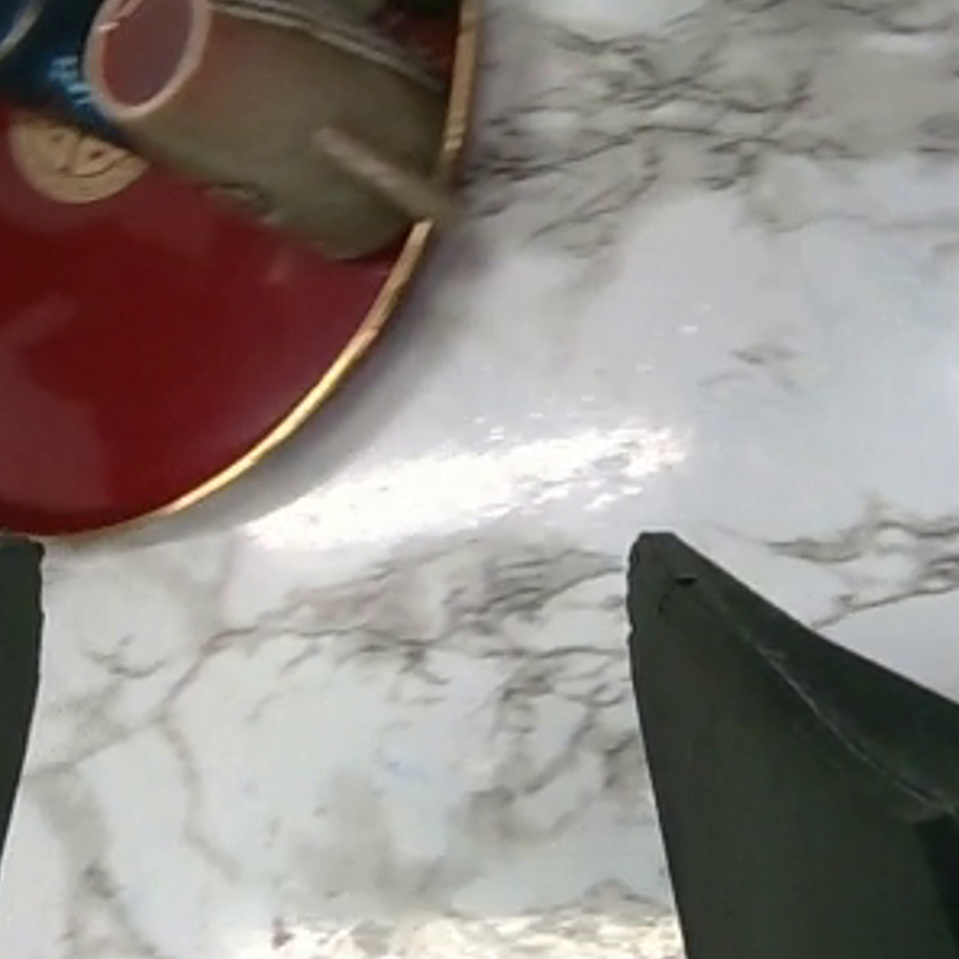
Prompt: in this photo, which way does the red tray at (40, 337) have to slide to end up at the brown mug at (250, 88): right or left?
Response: right

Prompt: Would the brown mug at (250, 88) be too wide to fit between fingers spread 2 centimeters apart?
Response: Yes.

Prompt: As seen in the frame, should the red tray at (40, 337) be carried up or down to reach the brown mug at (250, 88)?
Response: up

